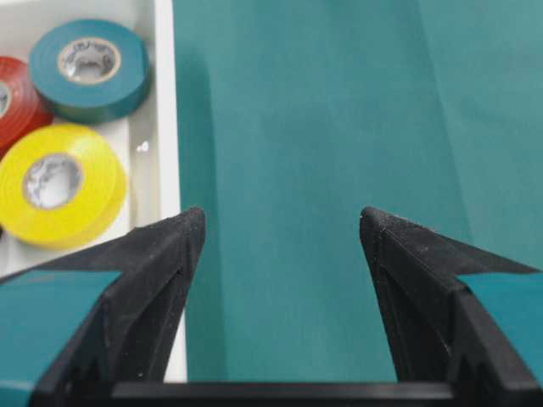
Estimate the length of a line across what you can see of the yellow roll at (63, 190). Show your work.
True span ~ 7.4 cm
Endpoints: (63, 124), (63, 248)
Span in pixels = 248 - 124 = 124 px
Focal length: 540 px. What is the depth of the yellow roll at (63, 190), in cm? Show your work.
Distance = focal length * true span / span in pixels = 540 * 7.4 / 124 = 32.2 cm
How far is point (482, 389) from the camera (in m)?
0.09
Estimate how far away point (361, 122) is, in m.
0.32
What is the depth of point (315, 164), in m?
0.32
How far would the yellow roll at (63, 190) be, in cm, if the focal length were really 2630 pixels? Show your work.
Distance = focal length * true span / span in pixels = 2630 * 7.4 / 124 = 157.0 cm
